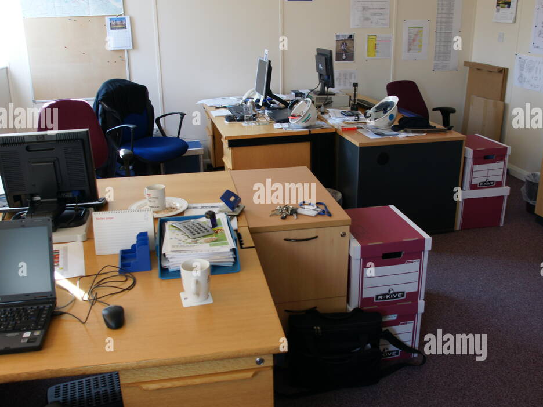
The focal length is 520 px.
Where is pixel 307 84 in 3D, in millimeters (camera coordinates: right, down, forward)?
(376, -1229, 5448)

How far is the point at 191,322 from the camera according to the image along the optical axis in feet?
5.14

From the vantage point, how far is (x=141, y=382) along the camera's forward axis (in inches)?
58.8

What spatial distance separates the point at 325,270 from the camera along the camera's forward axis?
236 cm

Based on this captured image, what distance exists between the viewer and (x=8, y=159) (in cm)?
212

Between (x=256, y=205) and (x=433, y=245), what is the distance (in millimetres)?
1849

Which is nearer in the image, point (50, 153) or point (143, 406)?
point (143, 406)

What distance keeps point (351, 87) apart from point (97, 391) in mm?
4269

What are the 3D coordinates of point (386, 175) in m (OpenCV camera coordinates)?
(0.81, -0.20, 3.68)

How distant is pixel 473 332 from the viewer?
273 cm

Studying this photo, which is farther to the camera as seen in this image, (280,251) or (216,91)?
(216,91)

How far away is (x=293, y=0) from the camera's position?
5.20 meters

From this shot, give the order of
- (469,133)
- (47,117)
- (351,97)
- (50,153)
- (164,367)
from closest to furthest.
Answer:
(164,367) → (50,153) → (47,117) → (351,97) → (469,133)

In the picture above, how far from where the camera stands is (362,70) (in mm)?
5538

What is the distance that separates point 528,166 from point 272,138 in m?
2.70

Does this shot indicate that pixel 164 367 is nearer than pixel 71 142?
Yes

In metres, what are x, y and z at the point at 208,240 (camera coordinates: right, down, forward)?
(-0.23, 0.14, 1.91)

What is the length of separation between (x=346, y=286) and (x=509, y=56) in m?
3.80

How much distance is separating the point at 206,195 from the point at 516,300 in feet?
6.37

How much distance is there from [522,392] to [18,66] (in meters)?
4.77

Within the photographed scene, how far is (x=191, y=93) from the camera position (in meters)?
5.23

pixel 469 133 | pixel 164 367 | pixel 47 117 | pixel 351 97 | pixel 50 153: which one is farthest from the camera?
pixel 469 133

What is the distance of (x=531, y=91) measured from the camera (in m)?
4.84
